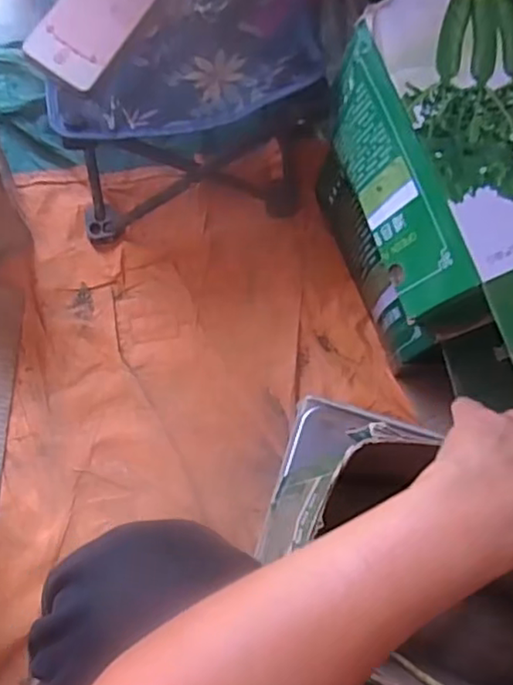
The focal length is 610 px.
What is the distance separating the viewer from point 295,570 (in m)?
0.25

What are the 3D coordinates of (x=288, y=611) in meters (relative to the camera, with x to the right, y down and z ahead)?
(0.013, 0.108, 0.234)

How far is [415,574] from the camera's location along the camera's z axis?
9.59 inches

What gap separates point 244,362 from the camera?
79.5 cm

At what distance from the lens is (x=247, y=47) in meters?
0.74

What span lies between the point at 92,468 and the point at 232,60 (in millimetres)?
472

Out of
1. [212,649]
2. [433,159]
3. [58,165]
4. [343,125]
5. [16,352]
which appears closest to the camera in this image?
[212,649]

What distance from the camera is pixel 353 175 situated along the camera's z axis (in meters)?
0.67

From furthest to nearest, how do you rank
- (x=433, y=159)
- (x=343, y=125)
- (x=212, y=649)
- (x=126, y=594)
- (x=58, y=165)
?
(x=58, y=165) → (x=343, y=125) → (x=433, y=159) → (x=126, y=594) → (x=212, y=649)

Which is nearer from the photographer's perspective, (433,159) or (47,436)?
(433,159)

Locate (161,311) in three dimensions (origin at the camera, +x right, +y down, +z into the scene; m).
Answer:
(-0.127, -0.035, 0.811)

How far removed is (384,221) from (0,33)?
0.63m

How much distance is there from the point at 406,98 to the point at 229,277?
29.5 centimetres

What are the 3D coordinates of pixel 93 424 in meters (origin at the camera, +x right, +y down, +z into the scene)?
(-0.204, 0.102, 0.743)

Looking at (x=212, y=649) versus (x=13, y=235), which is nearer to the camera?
(x=212, y=649)

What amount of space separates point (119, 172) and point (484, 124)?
0.45 meters

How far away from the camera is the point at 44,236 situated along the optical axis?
0.82 metres

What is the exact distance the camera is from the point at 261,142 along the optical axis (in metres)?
0.87

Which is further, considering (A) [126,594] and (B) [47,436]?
(B) [47,436]

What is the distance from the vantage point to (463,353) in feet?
2.62

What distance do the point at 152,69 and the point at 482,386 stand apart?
1.708ft

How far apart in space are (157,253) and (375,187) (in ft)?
0.99

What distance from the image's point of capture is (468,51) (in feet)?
2.06
